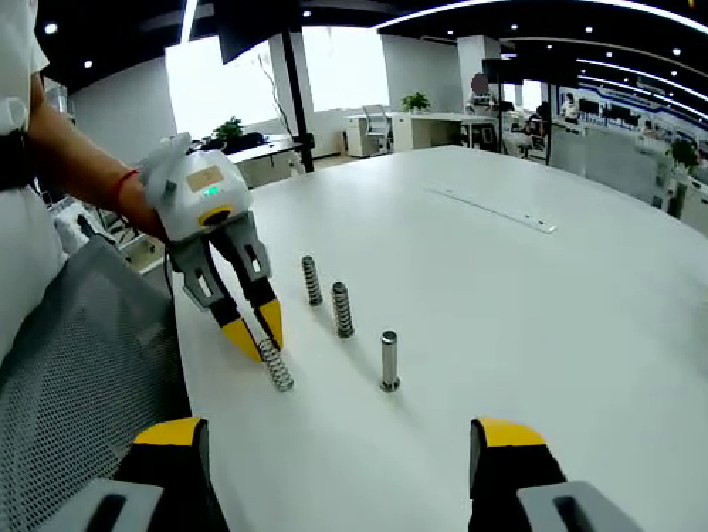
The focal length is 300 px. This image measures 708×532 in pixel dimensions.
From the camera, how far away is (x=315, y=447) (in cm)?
19.2

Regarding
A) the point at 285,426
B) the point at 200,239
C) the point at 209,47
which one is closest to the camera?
the point at 285,426

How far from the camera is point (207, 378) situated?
0.256m

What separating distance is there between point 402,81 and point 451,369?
20.373ft

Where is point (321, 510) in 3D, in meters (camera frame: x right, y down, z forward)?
(-0.020, 0.159, 0.148)

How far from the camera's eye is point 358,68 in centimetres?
465.4

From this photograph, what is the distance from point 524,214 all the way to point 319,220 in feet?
1.324

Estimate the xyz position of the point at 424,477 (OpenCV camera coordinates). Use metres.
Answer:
(0.050, 0.142, 0.163)

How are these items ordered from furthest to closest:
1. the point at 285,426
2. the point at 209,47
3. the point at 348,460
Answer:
the point at 209,47
the point at 285,426
the point at 348,460

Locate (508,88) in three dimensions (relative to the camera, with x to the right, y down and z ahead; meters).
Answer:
(3.247, -3.745, 4.866)

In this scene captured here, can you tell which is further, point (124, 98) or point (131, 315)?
point (124, 98)

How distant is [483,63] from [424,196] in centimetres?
376.3

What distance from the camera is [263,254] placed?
26.7 centimetres

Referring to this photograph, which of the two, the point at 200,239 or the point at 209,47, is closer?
the point at 200,239

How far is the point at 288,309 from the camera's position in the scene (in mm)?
341

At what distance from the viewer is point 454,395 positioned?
221 millimetres

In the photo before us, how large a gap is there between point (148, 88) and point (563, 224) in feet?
16.487

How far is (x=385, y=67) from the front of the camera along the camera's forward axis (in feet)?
15.896

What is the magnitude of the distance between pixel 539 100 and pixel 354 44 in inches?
149.91

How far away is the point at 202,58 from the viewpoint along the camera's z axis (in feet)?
10.824

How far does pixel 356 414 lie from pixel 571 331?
241mm

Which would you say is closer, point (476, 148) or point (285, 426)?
point (285, 426)

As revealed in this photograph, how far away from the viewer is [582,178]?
789mm
